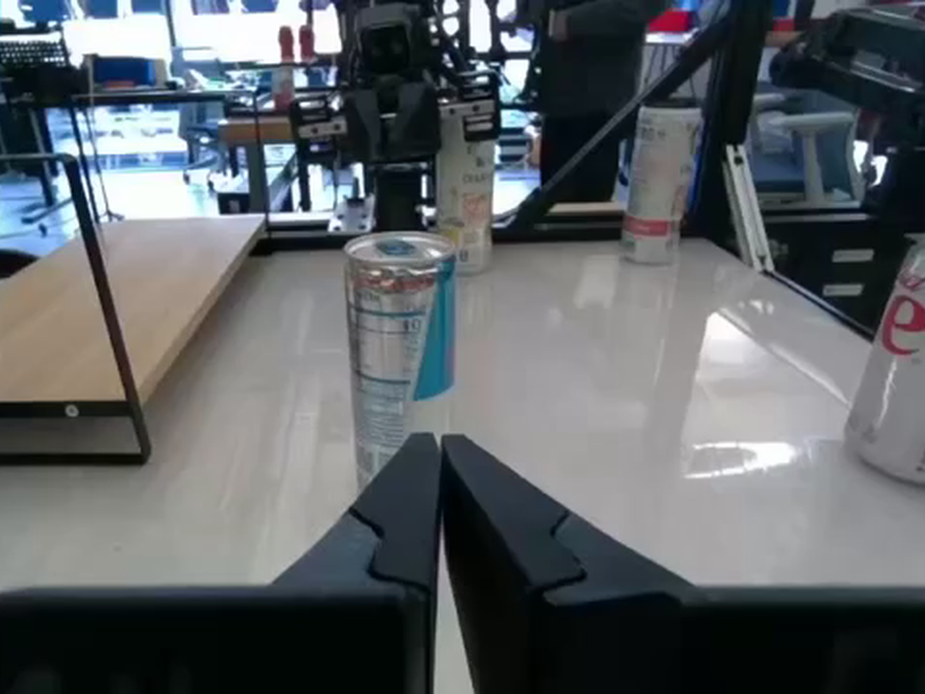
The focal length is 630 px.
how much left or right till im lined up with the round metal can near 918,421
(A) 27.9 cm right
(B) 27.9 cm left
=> A
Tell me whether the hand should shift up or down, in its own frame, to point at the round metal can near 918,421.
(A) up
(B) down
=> B
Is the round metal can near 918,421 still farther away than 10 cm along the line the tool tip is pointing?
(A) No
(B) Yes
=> B
